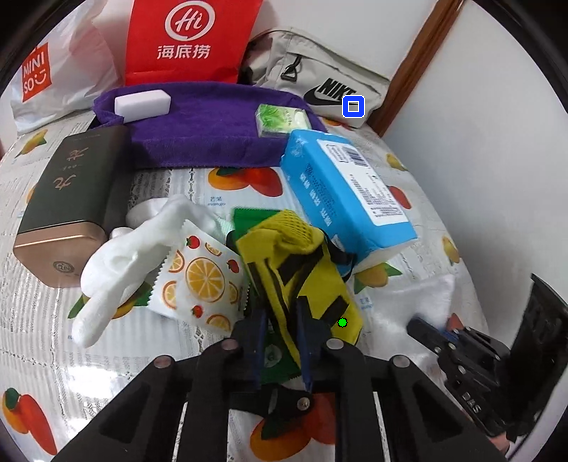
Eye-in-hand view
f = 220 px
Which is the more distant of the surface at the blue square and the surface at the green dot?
the surface at the blue square

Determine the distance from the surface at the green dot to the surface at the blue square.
18.7 inches

